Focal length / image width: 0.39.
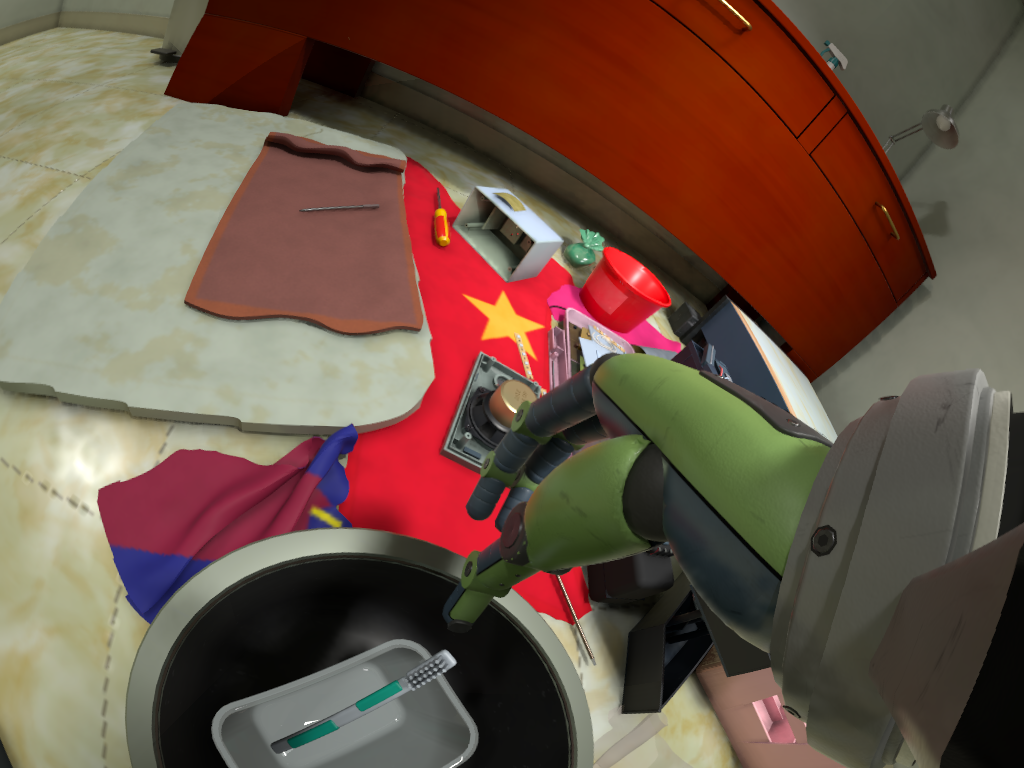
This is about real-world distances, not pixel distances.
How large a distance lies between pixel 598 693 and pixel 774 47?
3.473ft

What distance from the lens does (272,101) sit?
0.58 metres

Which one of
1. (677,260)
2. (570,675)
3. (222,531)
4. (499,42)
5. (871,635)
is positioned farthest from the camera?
(677,260)

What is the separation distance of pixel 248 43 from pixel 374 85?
0.52 meters

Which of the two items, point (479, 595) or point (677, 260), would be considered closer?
point (479, 595)

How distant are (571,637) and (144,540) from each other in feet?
1.25

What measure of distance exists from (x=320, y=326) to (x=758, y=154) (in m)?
0.86

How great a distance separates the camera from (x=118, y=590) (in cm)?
15.0

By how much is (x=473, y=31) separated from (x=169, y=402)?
0.75 meters

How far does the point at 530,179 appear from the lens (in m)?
1.15

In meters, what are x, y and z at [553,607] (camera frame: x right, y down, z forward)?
(0.040, 0.217, 0.340)

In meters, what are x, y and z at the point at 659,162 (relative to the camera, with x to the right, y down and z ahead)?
(0.298, -0.447, 0.672)

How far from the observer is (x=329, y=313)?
0.39 meters

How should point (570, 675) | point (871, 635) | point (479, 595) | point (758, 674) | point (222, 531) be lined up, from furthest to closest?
point (758, 674)
point (222, 531)
point (570, 675)
point (479, 595)
point (871, 635)

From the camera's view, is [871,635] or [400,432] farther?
[400,432]

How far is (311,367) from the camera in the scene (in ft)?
1.14

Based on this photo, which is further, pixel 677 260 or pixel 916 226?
pixel 677 260

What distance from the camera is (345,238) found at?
478 millimetres

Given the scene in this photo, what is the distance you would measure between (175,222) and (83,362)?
0.24m

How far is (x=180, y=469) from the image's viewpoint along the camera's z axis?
0.757 ft

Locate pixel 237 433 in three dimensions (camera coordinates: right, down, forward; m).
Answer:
(-0.235, 0.042, 0.280)

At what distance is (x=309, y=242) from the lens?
437mm

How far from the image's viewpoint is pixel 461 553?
330mm
